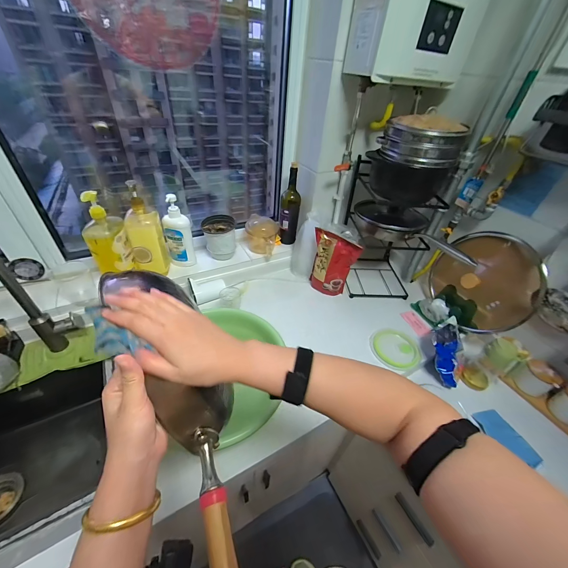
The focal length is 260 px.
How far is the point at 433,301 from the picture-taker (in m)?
0.923

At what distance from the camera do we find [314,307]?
1030 millimetres

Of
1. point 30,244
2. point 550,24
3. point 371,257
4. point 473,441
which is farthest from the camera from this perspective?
point 371,257

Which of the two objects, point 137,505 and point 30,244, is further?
point 30,244

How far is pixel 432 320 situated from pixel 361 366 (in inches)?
29.04

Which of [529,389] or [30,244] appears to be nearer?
[30,244]

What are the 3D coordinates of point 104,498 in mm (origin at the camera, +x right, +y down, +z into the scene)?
(-168, 201, 250)

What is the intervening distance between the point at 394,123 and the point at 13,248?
1099 mm

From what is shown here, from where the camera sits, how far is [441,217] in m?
0.899

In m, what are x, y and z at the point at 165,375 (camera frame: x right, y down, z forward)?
(-0.131, 0.100, 0.290)

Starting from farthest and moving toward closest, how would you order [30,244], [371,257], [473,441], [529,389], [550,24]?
[371,257], [529,389], [30,244], [550,24], [473,441]

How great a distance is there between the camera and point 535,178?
67.8 centimetres

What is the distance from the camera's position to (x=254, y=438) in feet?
1.839

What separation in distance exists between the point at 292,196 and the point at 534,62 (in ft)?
2.333

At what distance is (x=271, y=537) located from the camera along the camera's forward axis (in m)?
1.052

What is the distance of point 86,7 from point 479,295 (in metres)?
1.395

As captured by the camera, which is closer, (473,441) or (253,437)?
(473,441)

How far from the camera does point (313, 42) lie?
75.6 cm

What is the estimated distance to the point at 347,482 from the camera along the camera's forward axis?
3.541 feet

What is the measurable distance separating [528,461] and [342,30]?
119.0 centimetres

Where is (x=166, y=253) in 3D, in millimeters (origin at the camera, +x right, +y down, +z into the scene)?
(-390, -102, 869)

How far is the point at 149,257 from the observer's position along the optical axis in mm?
814

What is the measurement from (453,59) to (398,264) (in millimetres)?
712
